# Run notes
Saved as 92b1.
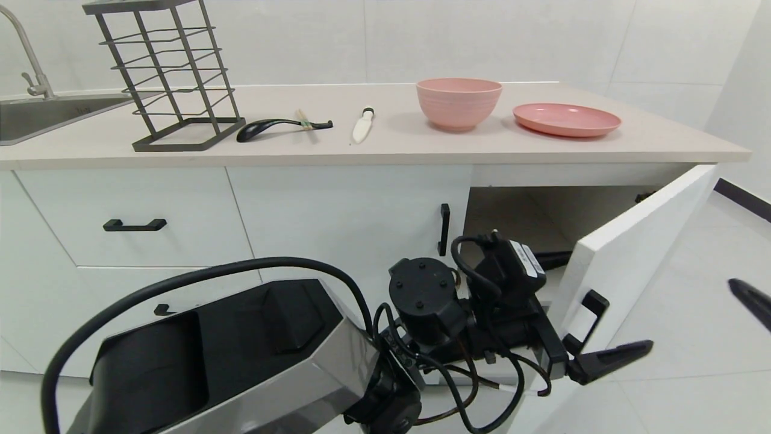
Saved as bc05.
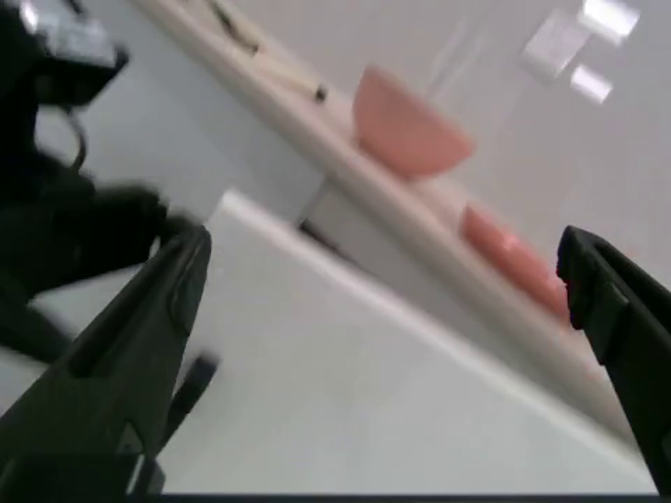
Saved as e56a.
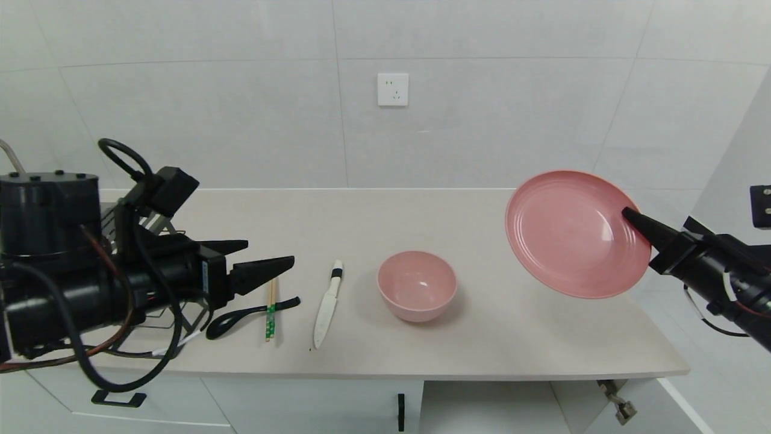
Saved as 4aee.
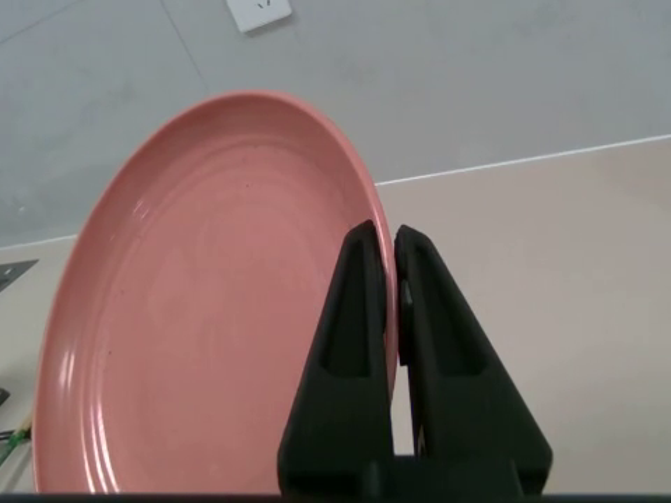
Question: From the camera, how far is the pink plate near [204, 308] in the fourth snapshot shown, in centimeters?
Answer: 16.5

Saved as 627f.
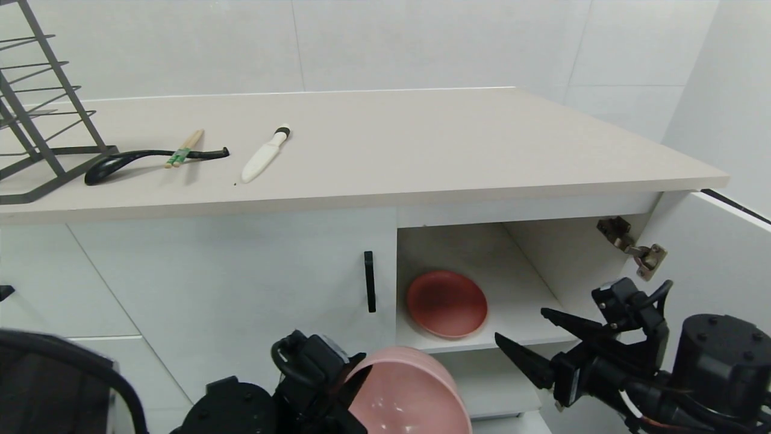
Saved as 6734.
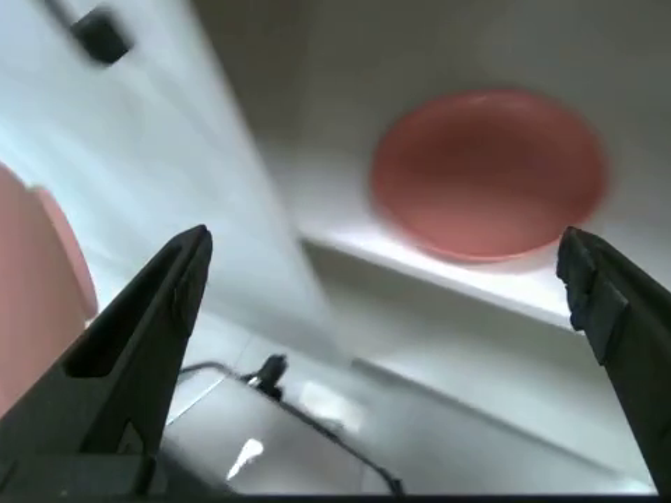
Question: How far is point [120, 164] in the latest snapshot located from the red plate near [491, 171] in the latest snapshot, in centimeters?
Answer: 26.9

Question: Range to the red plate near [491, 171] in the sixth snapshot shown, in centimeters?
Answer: 34.9

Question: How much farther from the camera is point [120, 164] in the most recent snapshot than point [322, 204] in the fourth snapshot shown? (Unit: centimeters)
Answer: 17.6

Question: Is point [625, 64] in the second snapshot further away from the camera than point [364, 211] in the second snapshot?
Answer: yes

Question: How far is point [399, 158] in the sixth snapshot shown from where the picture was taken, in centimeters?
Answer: 37.0

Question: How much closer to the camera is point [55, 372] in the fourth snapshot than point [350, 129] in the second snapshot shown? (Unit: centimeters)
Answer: 30.7

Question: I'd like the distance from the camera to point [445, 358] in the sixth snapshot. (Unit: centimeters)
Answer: 54.9

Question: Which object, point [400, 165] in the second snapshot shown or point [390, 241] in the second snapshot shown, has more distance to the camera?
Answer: point [400, 165] in the second snapshot shown

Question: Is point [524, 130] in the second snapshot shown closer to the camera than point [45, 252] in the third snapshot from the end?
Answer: yes

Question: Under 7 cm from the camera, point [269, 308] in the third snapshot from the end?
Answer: no

